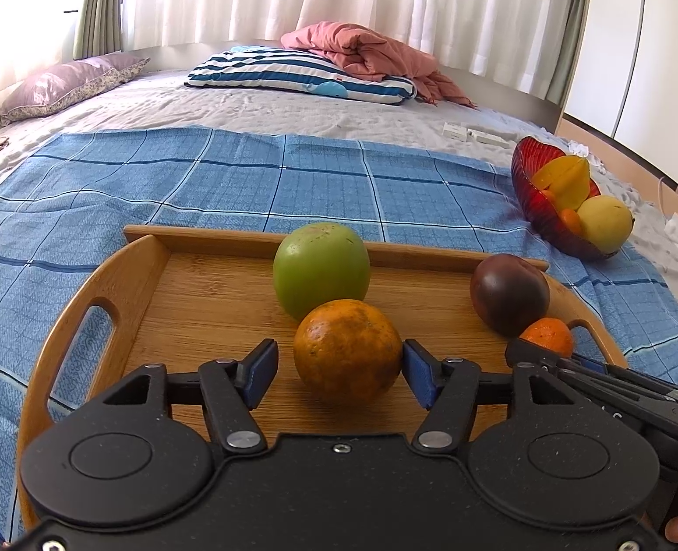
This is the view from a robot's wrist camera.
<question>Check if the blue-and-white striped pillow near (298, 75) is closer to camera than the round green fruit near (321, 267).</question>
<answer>Nope.</answer>
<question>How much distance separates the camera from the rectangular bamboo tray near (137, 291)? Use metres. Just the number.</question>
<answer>0.188</answer>
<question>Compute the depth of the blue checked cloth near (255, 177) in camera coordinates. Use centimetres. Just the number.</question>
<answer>35.8</answer>
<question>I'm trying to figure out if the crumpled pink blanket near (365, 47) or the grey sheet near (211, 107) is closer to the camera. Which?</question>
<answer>grey sheet</answer>
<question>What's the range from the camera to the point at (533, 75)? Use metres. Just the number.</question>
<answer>1.244</answer>
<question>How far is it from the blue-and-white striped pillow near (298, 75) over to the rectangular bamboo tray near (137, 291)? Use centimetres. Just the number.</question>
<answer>86.3</answer>
